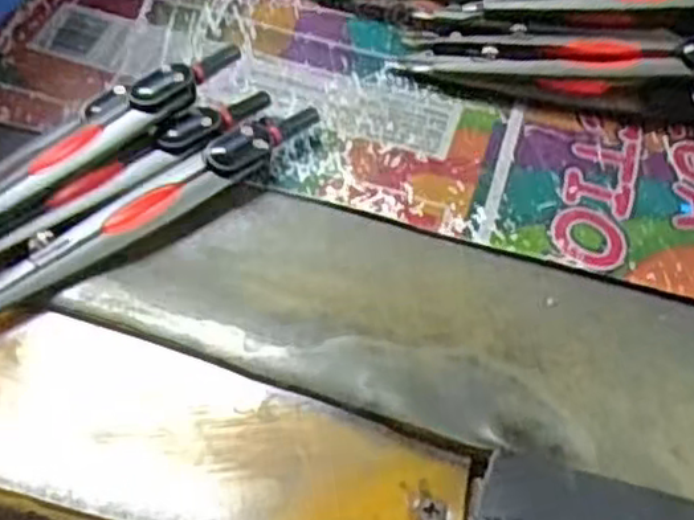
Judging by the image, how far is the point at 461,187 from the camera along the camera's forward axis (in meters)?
0.293

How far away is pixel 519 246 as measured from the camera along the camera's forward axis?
27.9 centimetres

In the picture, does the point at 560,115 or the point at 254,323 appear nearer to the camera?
the point at 254,323

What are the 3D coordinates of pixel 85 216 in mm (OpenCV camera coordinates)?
(-76, -13, 261)

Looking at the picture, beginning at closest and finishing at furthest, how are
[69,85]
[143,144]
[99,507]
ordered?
1. [99,507]
2. [143,144]
3. [69,85]

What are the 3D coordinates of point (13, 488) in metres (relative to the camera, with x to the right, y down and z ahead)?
(-0.079, 0.054, 0.212)

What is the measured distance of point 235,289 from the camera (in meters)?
0.259

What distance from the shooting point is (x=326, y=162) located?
0.968 ft

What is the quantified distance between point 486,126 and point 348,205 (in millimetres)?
64

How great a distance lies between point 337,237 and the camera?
0.903ft

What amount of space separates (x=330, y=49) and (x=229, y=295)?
0.119 m

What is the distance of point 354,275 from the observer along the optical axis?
267mm

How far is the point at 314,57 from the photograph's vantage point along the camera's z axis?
1.080 feet

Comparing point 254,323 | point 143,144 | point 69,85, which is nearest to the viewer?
point 254,323

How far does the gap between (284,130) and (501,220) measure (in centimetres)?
7.5

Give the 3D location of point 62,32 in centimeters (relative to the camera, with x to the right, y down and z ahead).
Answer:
(-10.3, -8.3, 32.6)

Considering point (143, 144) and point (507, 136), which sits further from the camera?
point (507, 136)

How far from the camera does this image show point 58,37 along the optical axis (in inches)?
12.74

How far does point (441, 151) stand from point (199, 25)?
105 mm

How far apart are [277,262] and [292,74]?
8.7 centimetres

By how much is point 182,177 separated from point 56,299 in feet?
0.176

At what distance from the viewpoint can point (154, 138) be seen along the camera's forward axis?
0.282 m

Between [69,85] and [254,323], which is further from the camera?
[69,85]
